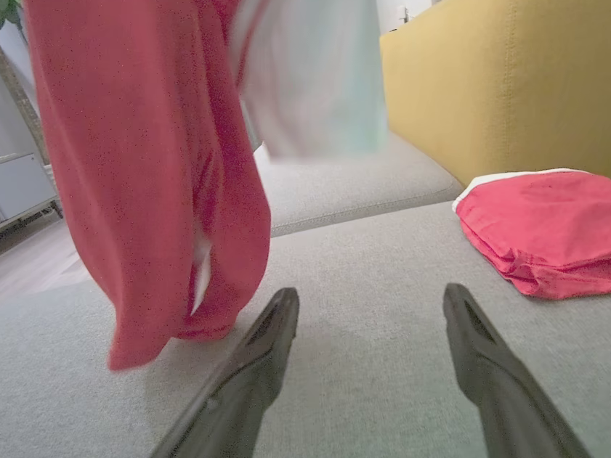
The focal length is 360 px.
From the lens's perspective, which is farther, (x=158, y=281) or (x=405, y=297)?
(x=405, y=297)

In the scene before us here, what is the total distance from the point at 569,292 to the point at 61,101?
1.068 ft

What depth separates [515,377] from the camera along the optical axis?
0.066 m

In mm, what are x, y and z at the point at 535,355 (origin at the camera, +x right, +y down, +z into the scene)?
(146, 80, 202)

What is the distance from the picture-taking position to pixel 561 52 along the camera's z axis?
506 mm

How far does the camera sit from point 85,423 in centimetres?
26.1

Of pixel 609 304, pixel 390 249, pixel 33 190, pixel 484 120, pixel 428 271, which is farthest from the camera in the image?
pixel 33 190

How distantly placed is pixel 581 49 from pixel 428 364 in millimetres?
566

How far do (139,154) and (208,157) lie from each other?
1.29 inches

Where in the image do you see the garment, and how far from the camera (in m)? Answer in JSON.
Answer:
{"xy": [148, 161], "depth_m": 0.200}

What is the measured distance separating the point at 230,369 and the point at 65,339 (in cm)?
37.8

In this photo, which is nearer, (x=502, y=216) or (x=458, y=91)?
(x=502, y=216)

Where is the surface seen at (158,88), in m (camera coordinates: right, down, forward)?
(-0.066, -0.064, 0.184)

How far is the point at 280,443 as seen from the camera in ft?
0.663

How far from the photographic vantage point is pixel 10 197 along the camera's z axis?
263.0cm

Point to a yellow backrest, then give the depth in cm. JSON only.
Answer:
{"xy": [526, 74], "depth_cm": 52.8}

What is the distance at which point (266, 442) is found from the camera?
0.206 metres

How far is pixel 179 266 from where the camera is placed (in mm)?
224

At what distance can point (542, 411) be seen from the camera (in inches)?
2.25
